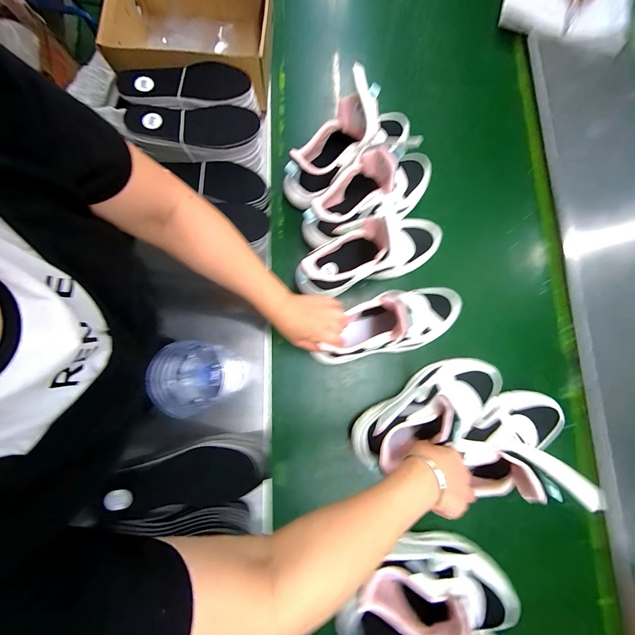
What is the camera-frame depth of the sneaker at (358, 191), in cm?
45.9
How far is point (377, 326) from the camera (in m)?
0.39
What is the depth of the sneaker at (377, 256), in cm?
45.2
